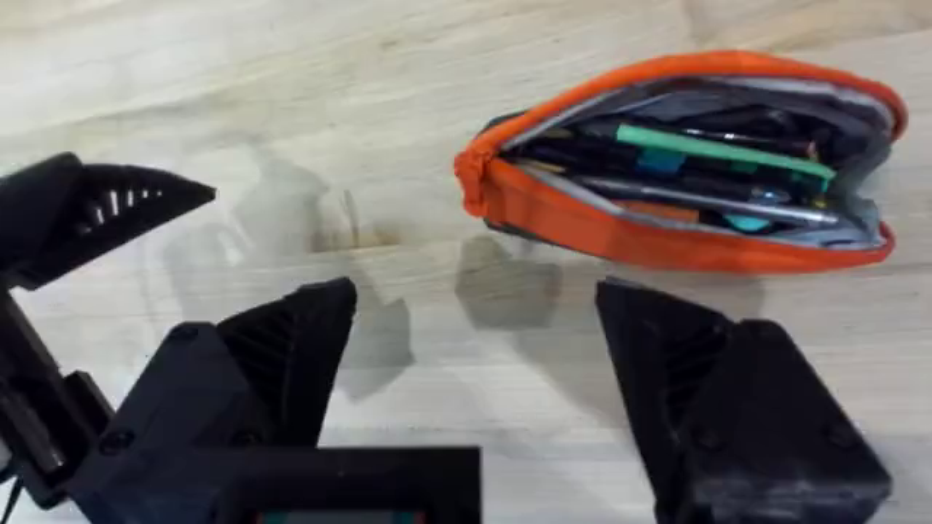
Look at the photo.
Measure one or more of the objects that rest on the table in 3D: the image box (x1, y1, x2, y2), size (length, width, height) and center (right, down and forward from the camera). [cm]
orange pencil case: [454, 51, 907, 274], [20.7, 9.9, 9.8], [10.9, -4.7, 29.1] cm

